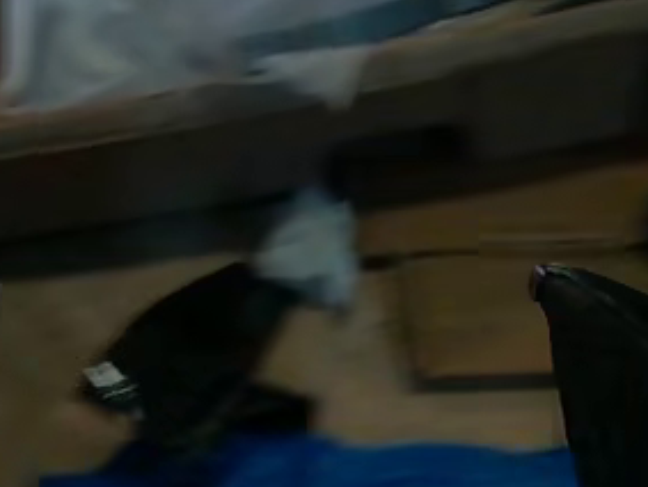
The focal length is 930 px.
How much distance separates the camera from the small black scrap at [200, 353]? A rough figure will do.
Along the camera's viewing axis, the small black scrap at [200, 353] is 8 inches out.
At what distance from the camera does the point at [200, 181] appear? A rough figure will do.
The point at [200, 181] is at a depth of 10 inches.
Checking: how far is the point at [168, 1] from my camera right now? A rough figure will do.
The distance between the lens and the point at [168, 1] is 10 inches.
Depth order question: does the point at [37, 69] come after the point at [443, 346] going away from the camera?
yes
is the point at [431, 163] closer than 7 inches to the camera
no
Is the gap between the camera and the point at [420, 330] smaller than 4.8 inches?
no
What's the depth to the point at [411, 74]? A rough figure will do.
By my estimate, the point at [411, 74] is 9 inches from the camera.
